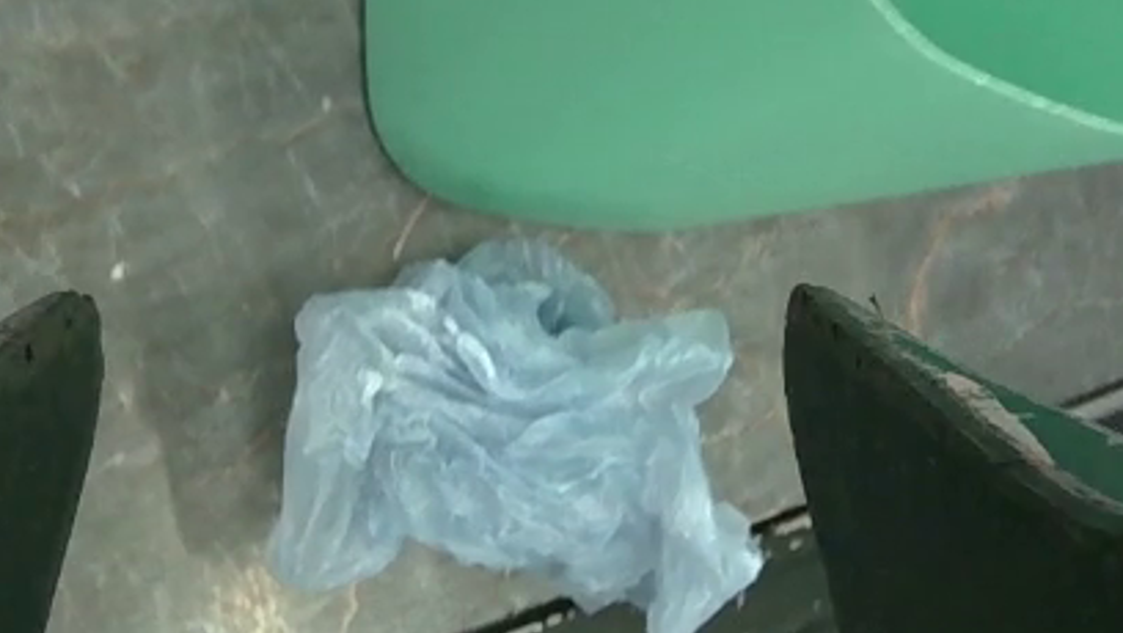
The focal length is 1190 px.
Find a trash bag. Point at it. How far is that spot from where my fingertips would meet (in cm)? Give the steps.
Where the fingertips would meet: at (434, 318), depth ≈ 14.9 cm
Trash bag: at (496, 436), depth ≈ 36.8 cm
Ahead = object depth − fingertip depth = 36.8 − 14.9 = 21.9 cm
Right of the fingertips ≈ 1.6 cm
Down from the fingertips ≈ 6.4 cm
Straight-line distance = √(ahead² + right² + down²) = √(21.9² + 1.6² + 6.4²) = 22.9 cm
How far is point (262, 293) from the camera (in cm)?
44.5
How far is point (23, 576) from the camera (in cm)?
12.2
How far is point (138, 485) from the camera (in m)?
0.410
